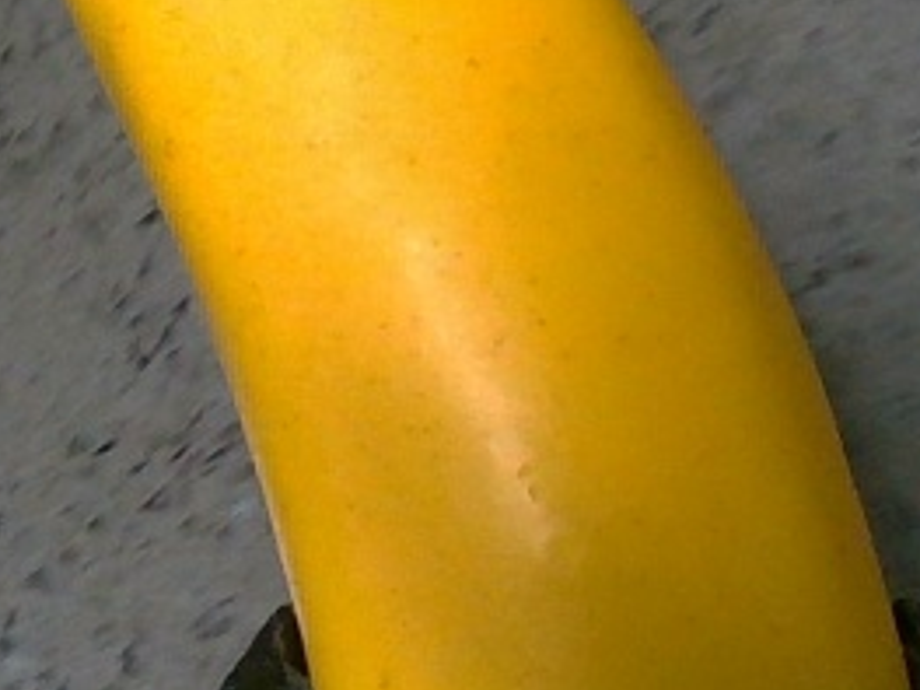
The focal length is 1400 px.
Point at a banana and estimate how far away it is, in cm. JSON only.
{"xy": [470, 380], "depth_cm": 7.5}
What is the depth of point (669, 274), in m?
0.078
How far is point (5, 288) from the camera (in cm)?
13.1
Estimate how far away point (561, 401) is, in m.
0.074
